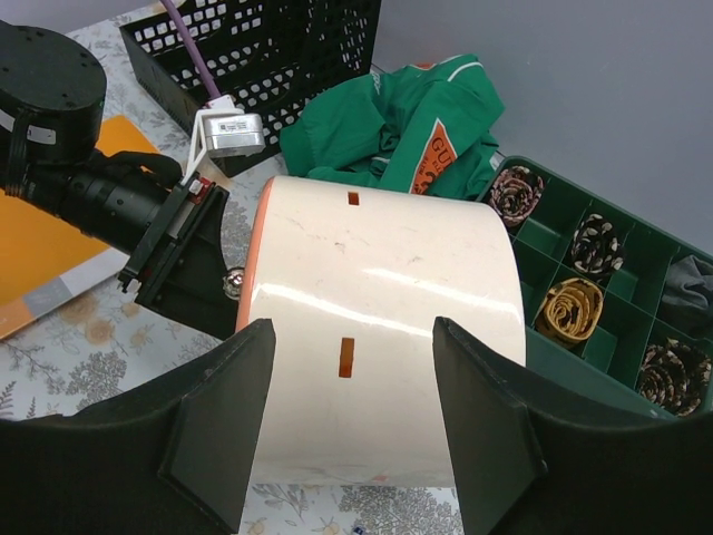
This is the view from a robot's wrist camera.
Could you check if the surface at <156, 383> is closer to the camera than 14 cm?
Yes.
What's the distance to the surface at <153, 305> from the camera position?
Approximately 30.0 cm.
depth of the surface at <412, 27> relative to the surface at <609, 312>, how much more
Approximately 15.9 cm.
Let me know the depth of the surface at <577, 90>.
Approximately 57.3 cm.
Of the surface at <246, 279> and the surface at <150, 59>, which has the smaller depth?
The surface at <246, 279>.
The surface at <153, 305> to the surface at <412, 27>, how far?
Approximately 60.8 cm.
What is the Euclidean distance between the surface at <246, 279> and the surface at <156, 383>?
Approximately 16.3 cm.
